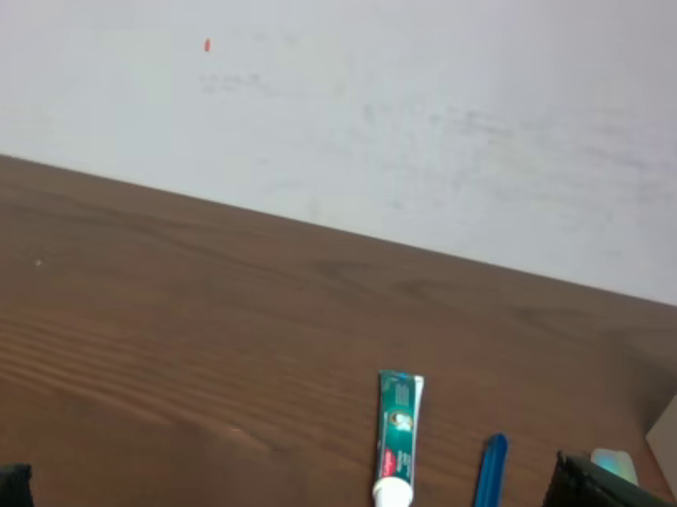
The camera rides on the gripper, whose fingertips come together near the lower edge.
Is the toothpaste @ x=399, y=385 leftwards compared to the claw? no
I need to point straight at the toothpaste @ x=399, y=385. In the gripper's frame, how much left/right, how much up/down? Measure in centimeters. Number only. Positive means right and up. (8.2, -14.5)
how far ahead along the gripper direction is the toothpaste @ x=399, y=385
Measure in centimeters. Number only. 23.7
